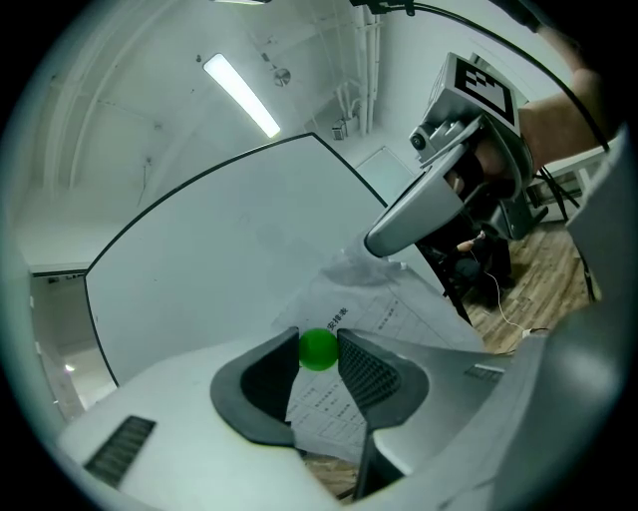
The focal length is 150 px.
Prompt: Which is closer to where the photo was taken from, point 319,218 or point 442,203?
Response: Point 442,203.

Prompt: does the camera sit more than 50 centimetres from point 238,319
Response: No.

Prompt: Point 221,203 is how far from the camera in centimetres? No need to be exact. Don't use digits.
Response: Forty centimetres.

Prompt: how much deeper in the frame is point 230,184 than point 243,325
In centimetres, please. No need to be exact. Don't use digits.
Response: Ten centimetres.

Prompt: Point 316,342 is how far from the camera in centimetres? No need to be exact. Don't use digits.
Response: Ten centimetres.

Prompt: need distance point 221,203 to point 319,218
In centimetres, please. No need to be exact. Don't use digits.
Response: Thirty-one centimetres.

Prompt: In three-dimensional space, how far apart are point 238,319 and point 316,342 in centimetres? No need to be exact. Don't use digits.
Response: Thirty-one centimetres.

